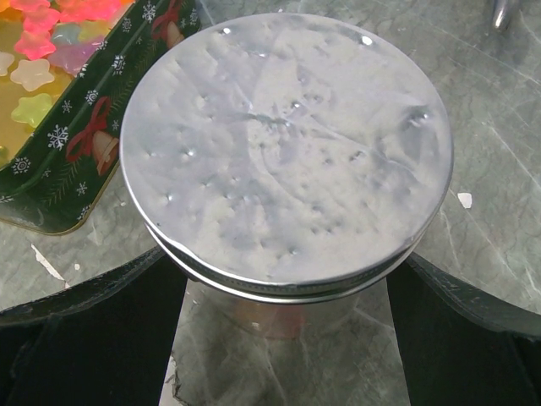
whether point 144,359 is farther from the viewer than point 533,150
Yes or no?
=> no
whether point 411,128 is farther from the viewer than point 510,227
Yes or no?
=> no
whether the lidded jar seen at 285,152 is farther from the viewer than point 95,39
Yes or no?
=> no
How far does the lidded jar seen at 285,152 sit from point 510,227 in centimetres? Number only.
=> 16.4
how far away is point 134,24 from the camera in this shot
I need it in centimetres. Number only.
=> 18.3
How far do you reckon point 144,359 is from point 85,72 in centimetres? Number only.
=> 12.7
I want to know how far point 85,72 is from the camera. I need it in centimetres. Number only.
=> 16.2
